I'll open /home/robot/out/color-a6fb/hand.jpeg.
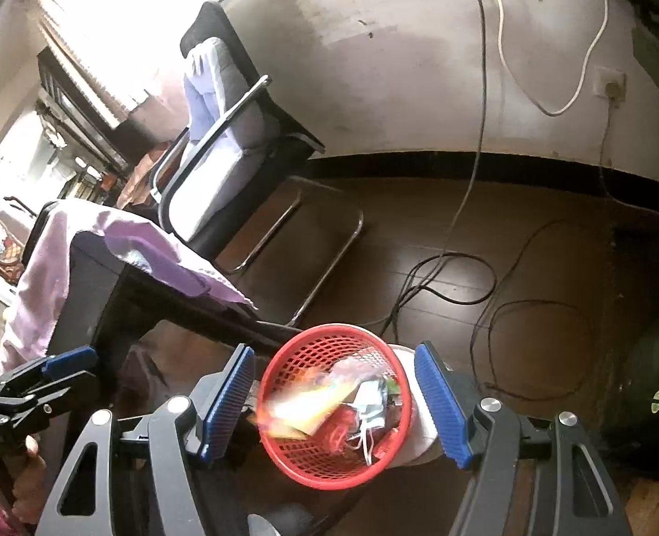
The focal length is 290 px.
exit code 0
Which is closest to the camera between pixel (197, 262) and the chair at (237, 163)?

pixel (197, 262)

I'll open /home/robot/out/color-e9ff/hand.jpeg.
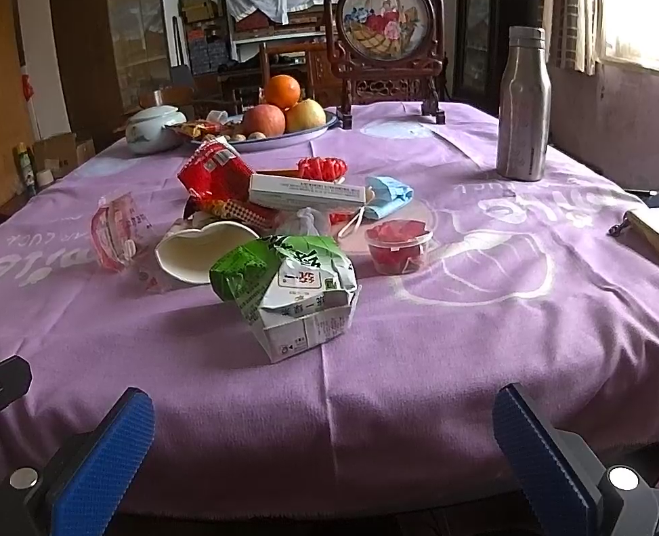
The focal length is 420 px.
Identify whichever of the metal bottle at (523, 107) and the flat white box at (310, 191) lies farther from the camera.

the metal bottle

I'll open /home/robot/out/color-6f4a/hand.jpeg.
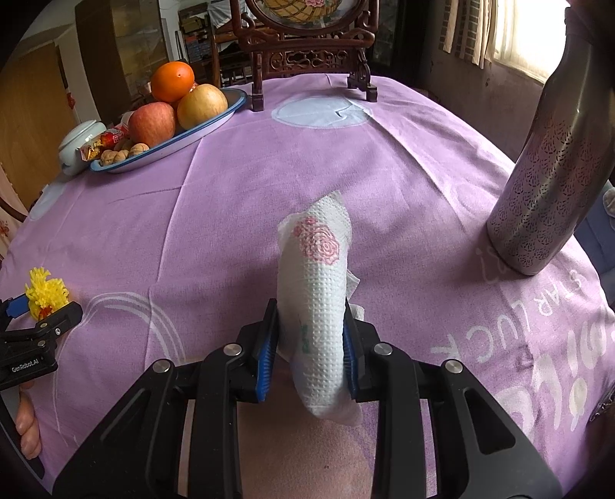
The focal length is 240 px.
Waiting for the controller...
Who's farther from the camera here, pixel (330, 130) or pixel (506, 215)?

pixel (330, 130)

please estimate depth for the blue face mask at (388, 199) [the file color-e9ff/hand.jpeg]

around 0.424 m

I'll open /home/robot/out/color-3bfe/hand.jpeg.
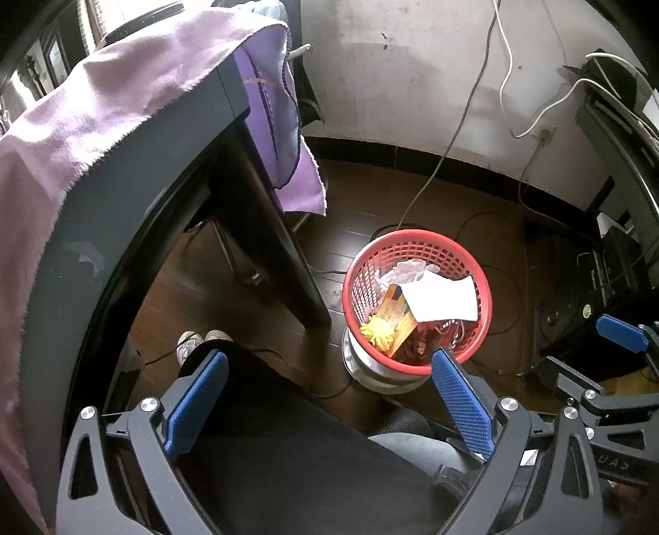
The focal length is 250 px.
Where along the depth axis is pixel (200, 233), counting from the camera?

around 0.995 m

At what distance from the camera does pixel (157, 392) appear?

around 0.694 m

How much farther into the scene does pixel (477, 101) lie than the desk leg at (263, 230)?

around 0.257 m

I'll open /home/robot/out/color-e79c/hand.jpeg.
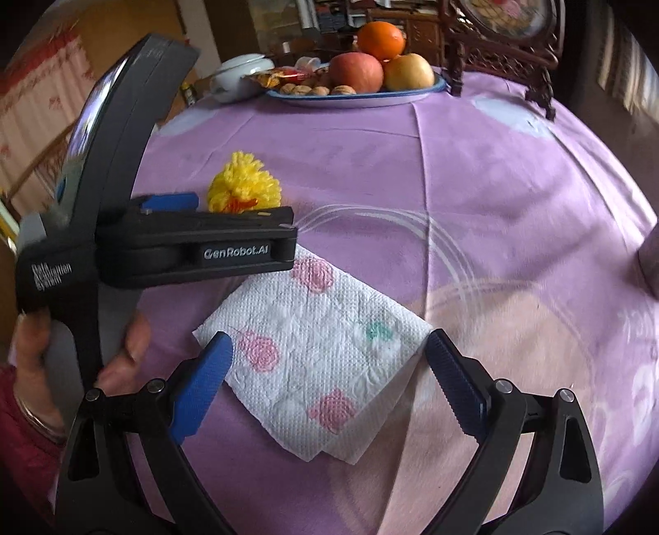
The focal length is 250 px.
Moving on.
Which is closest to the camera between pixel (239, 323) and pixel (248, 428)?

pixel (248, 428)

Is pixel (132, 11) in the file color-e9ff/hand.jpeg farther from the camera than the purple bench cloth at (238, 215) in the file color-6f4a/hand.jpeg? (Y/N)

Y

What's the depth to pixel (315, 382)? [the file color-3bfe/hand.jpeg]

around 0.684 m

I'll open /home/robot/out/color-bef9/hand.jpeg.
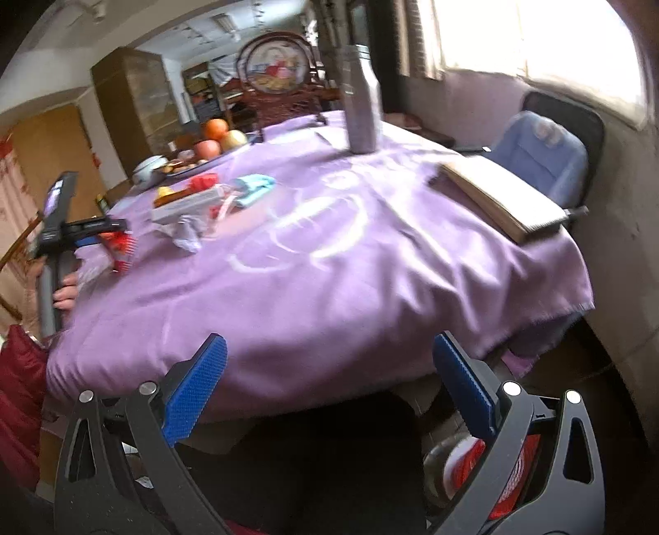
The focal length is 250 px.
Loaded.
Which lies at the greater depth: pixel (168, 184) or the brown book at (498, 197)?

pixel (168, 184)

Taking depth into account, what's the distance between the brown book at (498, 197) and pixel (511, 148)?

around 0.740 m

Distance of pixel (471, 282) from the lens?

around 0.171 m

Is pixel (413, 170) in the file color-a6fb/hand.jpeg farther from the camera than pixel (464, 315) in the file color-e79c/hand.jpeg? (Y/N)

Y

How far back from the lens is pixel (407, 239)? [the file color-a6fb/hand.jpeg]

around 0.889 m

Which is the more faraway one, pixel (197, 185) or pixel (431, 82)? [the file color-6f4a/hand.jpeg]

pixel (431, 82)

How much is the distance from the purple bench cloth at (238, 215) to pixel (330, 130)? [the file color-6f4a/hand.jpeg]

around 0.170 m

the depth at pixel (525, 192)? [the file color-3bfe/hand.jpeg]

around 0.808 m

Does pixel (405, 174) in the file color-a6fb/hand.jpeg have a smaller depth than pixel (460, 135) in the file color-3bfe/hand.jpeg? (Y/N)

N

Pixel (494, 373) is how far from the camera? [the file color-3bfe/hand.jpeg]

around 0.622 m

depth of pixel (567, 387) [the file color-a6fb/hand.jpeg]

around 0.441 m

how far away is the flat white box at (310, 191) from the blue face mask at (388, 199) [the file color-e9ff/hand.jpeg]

around 0.104 m

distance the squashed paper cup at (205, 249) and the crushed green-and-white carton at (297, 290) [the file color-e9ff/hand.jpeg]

around 0.132 m

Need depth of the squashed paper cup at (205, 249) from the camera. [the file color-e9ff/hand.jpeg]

around 0.334 m

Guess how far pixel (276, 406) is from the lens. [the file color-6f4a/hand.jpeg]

around 0.094 m

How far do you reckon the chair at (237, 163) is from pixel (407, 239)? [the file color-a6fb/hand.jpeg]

around 0.561 m

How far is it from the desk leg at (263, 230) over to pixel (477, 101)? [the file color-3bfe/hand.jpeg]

around 0.843 m

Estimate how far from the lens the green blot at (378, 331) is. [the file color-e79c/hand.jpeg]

around 0.114 m

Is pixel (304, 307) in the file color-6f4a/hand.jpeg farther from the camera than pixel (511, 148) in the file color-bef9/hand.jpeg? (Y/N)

N

